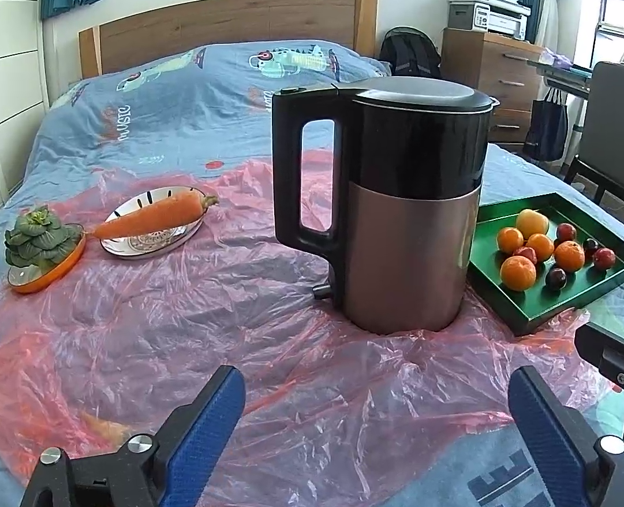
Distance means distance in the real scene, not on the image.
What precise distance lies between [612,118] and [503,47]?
2.823ft

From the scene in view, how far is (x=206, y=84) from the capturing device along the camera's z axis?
42.81 inches

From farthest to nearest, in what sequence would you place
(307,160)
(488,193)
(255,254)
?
(307,160), (488,193), (255,254)

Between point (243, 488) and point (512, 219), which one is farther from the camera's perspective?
point (512, 219)

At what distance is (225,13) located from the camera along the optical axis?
1.427m

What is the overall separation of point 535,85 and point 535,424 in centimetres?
218.9

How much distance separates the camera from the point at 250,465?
0.239 metres

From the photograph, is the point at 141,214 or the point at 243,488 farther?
the point at 141,214

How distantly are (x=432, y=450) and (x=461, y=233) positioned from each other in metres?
0.188

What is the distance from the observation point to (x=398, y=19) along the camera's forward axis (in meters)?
1.632

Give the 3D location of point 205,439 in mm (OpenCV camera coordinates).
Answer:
(-32, 52, 88)

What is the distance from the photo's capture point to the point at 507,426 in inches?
9.53

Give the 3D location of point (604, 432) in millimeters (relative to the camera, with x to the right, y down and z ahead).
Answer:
(258, 163, 207)

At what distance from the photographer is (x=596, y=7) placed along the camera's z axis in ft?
4.012

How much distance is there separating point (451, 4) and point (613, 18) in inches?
41.00

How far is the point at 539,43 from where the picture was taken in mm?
1555

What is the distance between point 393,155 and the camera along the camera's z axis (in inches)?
10.00

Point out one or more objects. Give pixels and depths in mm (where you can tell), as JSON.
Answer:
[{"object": "carrot", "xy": [155, 223], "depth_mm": 503}, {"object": "green vegetable", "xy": [40, 243]}, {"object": "tray", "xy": [539, 321], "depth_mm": 312}, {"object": "crumpled pink plastic sheet", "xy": [198, 321], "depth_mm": 368}, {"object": "tall black-and-copper kettle", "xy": [406, 212], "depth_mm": 273}]
